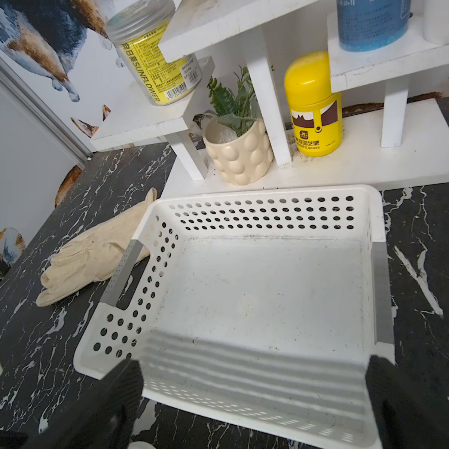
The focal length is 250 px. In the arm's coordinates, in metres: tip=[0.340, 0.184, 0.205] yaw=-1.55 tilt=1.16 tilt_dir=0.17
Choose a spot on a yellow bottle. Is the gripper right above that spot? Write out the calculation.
Yellow bottle: at (312, 106)
Going straight down, the gripper lands at: (319, 415)
Error right in the picture ≈ 0.050 m (as if seen from straight overhead; perspective puts the point's pixel left of the landing spot)
Error up in the picture ≈ 0.303 m
Picture right, in the arm's axes = (cos(yaw), sin(yaw)) = (cos(-1.55), sin(-1.55)) = (0.021, -1.000)
Picture up, in the arm's axes = (-sin(yaw), cos(yaw)) = (1.000, 0.021)
Move = error right × picture right + error up × picture up = 0.050 × (0.021, -1.000) + 0.303 × (1.000, 0.021) = (0.304, -0.044) m
New position = tip + move = (0.340, 0.184) + (0.304, -0.044) = (0.644, 0.140) m
Distance to move = √(0.304² + (-0.044)²) = 0.307 m
Lined up (within 0.02 m)? 0.307 ≥ 0.02, so no
